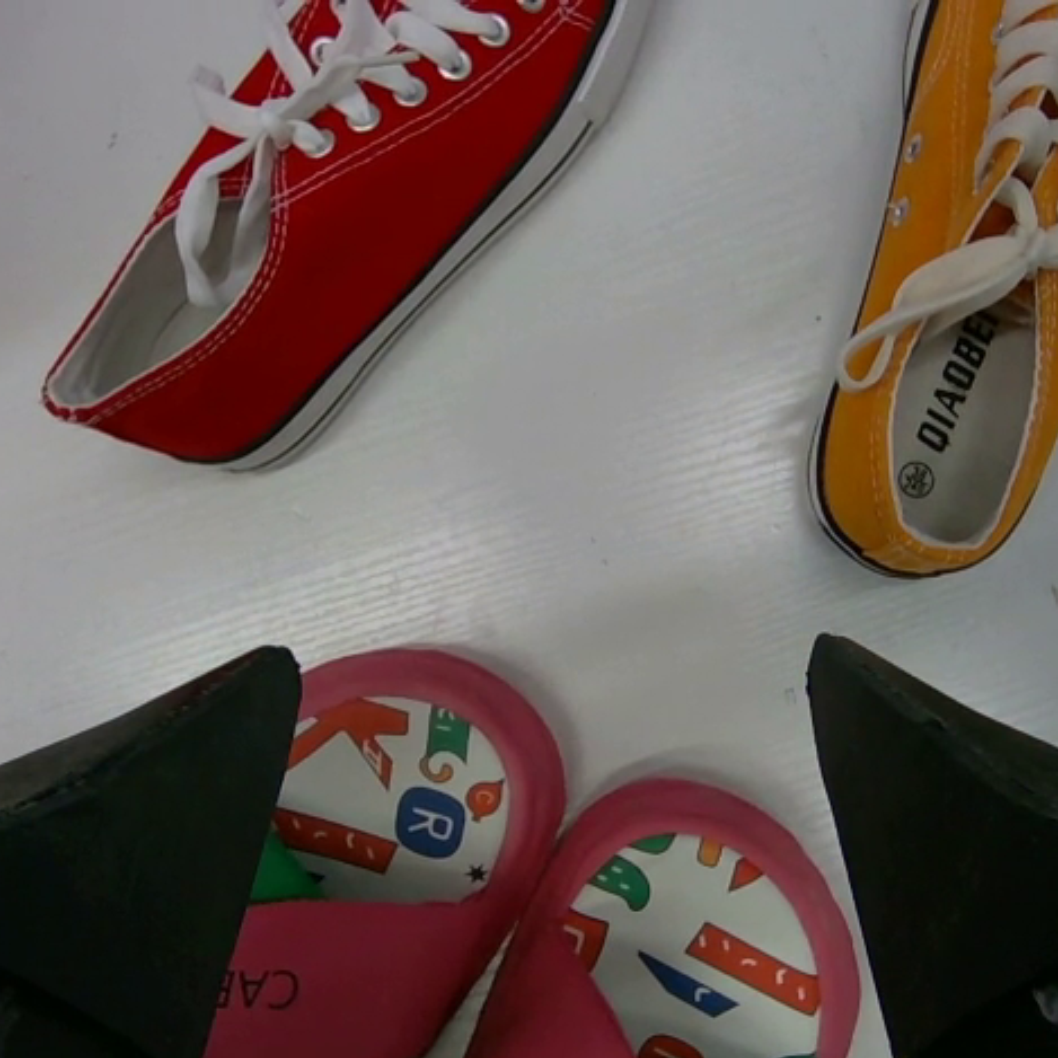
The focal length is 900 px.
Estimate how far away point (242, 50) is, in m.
0.316
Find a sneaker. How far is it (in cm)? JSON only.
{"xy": [380, 145], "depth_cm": 25.4}
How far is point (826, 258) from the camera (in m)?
0.295
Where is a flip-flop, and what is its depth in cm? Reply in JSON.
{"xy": [680, 953], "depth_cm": 26.4}
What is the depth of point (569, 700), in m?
0.301
